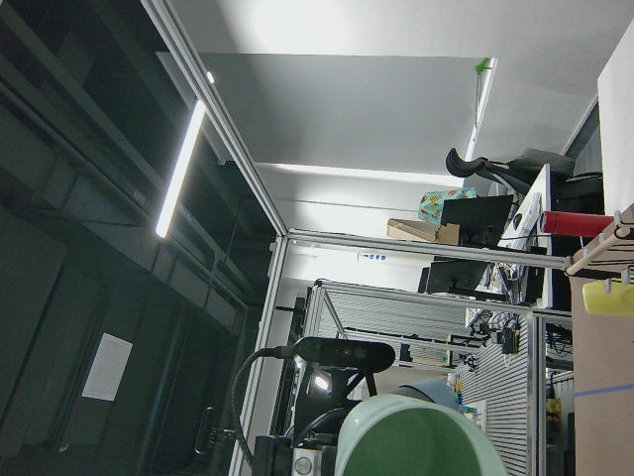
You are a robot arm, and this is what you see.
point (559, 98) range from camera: 3.4 m
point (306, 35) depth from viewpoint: 3.3 m
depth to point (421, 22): 3.0 m
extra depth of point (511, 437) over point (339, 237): 0.5 m
